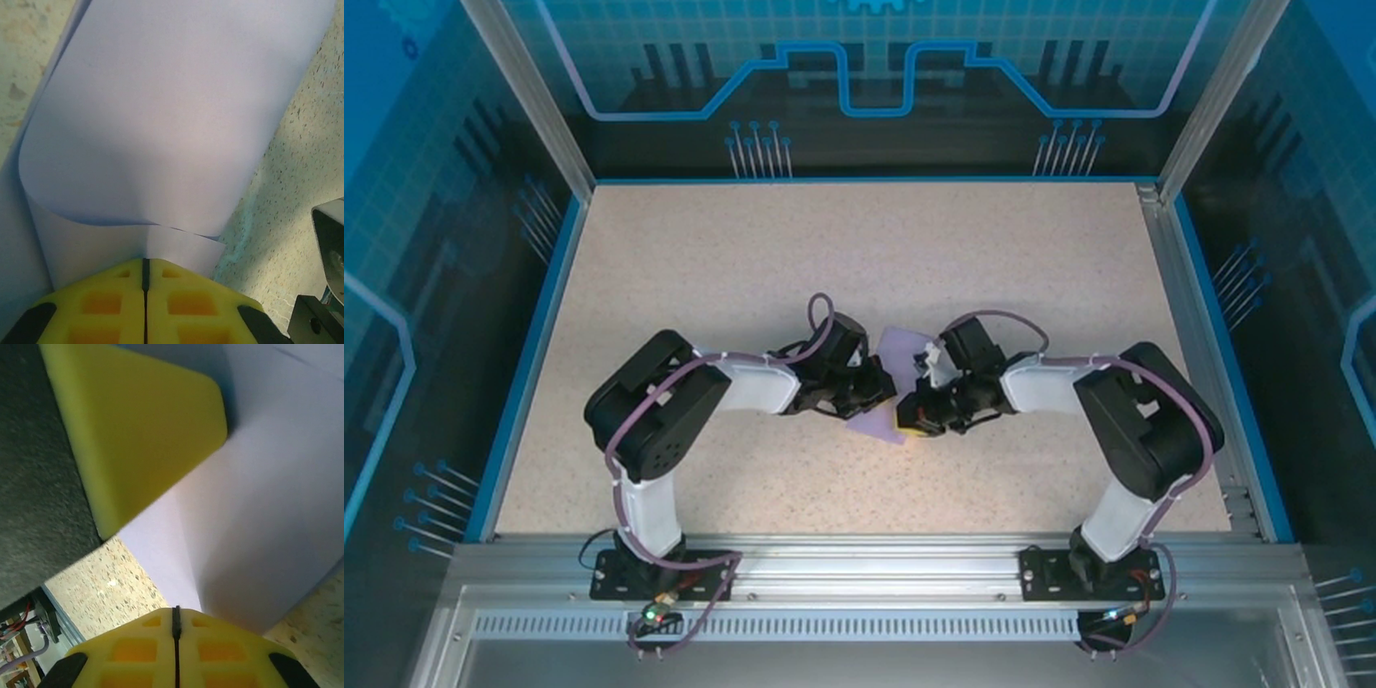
> How long is a straight line from the fingertips to the sheet @ (x=178, y=114) in centimetres? Tell me briefly.
About 5 cm from the sheet @ (x=178, y=114).
